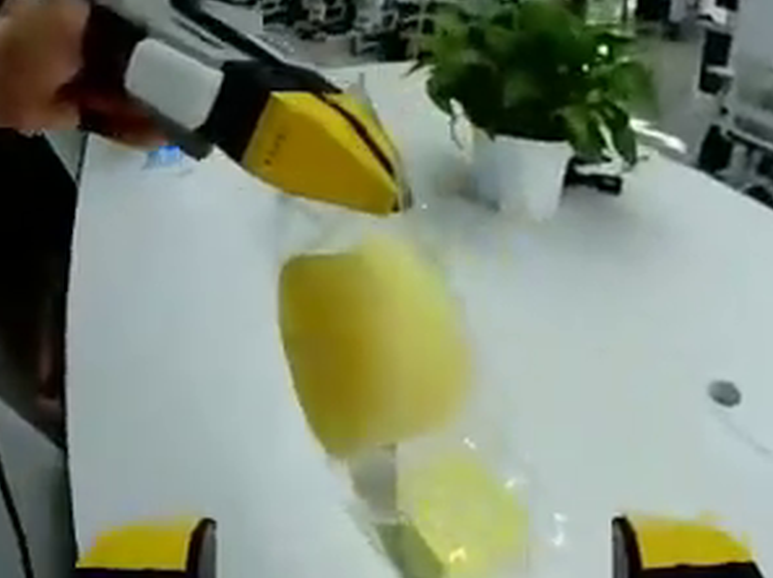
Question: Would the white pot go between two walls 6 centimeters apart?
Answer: nope

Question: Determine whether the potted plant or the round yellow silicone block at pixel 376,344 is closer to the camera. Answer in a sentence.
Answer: The round yellow silicone block is in front.

